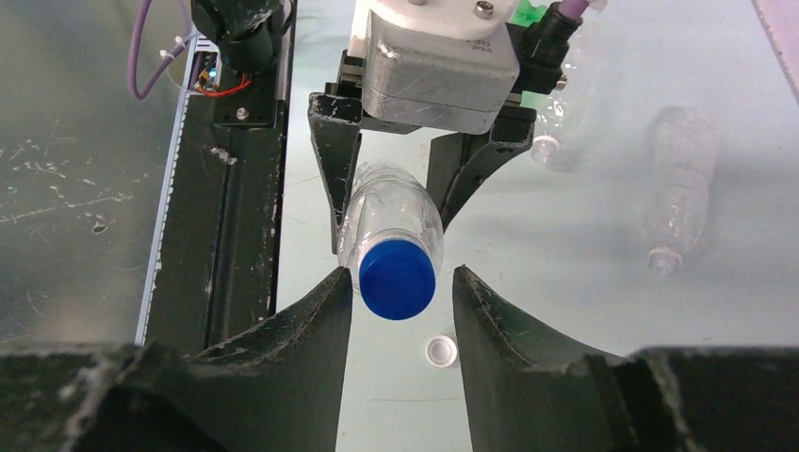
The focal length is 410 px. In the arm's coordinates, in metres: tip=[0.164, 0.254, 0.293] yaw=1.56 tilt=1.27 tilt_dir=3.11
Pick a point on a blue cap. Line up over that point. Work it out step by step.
Blue cap: at (398, 273)
Spot straight below the gripper: (400, 276)
Gap right in the picture ≈ -0.001 m
Gap up in the picture ≈ 0.001 m
Picture right, in the arm's axes = (cos(yaw), sin(yaw)) = (cos(1.56), sin(1.56)) = (0.011, 1.000)
Picture up, in the arm's axes = (-sin(yaw), cos(yaw)) = (-1.000, 0.011)
Move = gap right × picture right + gap up × picture up = -0.001 × (0.011, 1.000) + 0.001 × (-1.000, 0.011) = (-0.001, -0.001) m
Target = tip + move = (0.164, 0.254) + (-0.001, -0.001) = (0.163, 0.253) m
Length of the move = √((-0.001)² + (-0.001)²) = 0.001 m
Lined up already (within 0.02 m)? 0.001 < 0.02, so yes
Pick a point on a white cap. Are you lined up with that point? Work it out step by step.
White cap: at (442, 347)
Spot straight below the gripper: (400, 276)
Gap right in the picture ≈ 0.058 m
Gap up in the picture ≈ 0.001 m
Picture right, in the arm's axes = (cos(yaw), sin(yaw)) = (cos(1.56), sin(1.56)) = (0.011, 1.000)
Picture up, in the arm's axes = (-sin(yaw), cos(yaw)) = (-1.000, 0.011)
Move = gap right × picture right + gap up × picture up = 0.058 × (0.011, 1.000) + 0.001 × (-1.000, 0.011) = (0.000, 0.058) m
Target = tip + move = (0.164, 0.254) + (0.000, 0.058) = (0.164, 0.312) m
Length of the move = √(0.000² + 0.058²) = 0.058 m
Lined up (within 0.02 m)? 0.058 ≥ 0.02, so no
